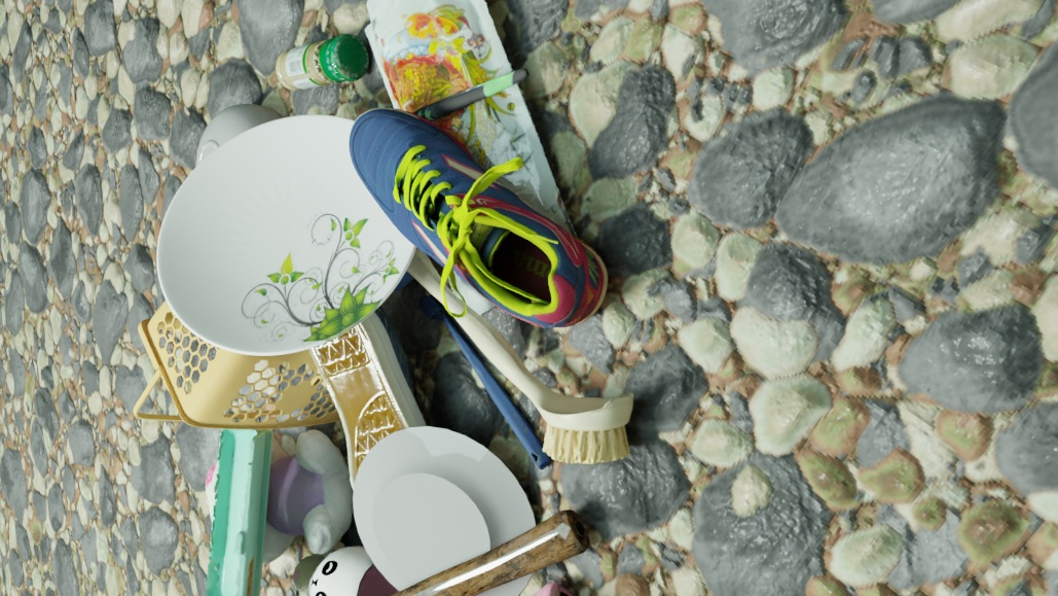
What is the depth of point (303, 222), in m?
0.776
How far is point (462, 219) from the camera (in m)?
0.635
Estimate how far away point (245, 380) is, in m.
0.817
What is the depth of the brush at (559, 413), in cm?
72.5
